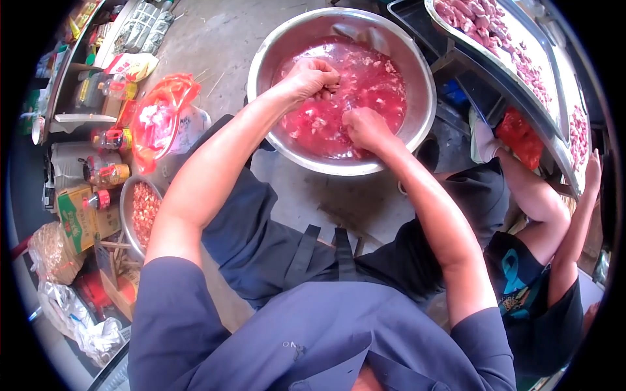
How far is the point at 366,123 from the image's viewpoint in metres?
0.335

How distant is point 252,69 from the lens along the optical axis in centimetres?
33.3

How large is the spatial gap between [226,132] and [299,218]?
1.819ft

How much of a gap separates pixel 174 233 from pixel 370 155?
37.8cm

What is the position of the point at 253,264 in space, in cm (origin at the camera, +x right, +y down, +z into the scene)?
(-10.2, 11.2, 32.6)

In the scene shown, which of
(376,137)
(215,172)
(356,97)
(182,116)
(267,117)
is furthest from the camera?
(182,116)

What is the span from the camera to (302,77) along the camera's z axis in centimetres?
25.5

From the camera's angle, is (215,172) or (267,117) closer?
(215,172)

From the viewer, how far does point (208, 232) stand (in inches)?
11.48

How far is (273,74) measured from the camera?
379 millimetres

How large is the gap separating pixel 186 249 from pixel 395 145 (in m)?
0.340

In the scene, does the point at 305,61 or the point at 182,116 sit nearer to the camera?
the point at 305,61

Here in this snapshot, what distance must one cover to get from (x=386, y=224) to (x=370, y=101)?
0.496 m

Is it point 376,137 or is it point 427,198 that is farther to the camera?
point 376,137

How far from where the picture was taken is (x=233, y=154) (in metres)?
0.243

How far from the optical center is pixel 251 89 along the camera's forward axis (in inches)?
13.69

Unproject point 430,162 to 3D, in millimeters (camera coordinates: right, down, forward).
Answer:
(446, -145, 647)

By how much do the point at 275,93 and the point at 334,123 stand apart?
0.620 feet

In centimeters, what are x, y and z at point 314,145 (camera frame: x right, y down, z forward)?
(0.6, -11.6, 41.2)

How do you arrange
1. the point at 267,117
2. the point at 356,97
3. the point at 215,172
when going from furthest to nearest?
the point at 356,97, the point at 267,117, the point at 215,172

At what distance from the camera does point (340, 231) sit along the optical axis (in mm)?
510

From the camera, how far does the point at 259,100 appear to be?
9.55 inches

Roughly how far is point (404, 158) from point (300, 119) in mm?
230
